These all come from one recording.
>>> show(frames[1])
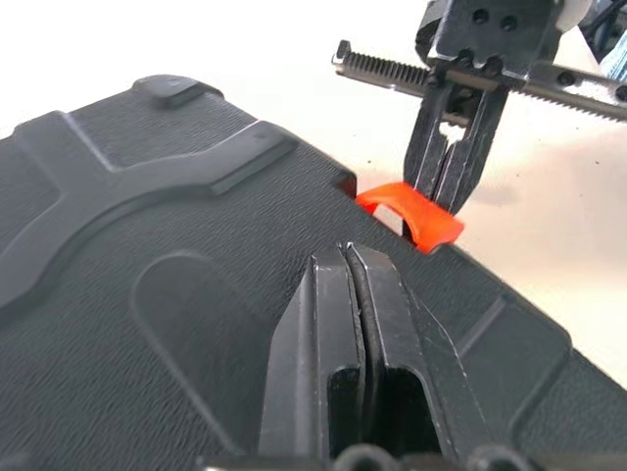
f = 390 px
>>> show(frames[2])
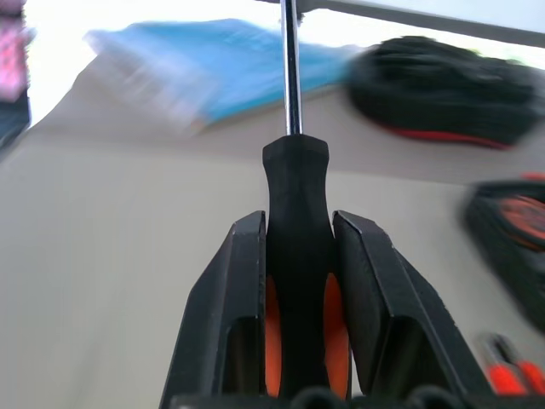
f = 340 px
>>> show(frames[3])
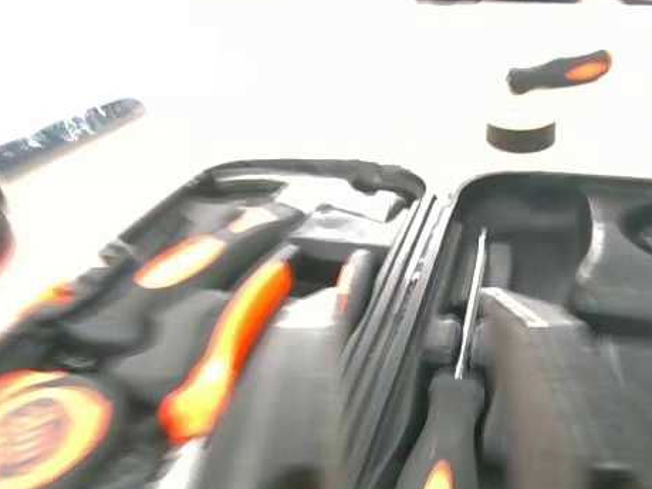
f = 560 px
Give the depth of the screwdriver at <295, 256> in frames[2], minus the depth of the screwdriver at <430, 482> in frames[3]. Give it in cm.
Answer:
-6.2 centimeters.
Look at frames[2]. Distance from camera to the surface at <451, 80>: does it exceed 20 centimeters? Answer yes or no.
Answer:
Yes.
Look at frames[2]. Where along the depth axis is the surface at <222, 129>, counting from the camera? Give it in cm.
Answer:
33.7 centimeters.
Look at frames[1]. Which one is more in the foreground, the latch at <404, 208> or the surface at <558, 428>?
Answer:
The surface at <558, 428>.
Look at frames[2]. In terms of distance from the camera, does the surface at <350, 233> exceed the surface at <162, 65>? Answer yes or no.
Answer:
No.
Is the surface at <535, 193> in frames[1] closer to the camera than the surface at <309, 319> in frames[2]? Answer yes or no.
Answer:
No.
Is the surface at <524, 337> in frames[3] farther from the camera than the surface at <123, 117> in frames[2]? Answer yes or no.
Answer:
No.
